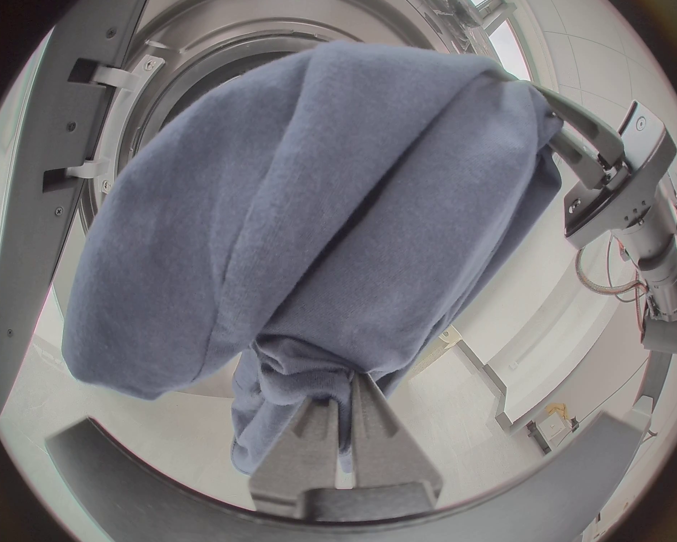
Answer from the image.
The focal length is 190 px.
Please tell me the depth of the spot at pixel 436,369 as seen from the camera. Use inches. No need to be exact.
Roughly 45 in

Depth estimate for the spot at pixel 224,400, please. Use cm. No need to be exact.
Roughly 35 cm

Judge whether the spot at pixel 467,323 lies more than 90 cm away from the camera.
Yes

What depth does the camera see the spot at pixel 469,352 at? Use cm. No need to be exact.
Roughly 175 cm

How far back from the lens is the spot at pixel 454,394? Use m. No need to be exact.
Roughly 0.97 m

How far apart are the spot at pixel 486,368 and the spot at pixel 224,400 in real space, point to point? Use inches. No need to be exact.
Roughly 100 in

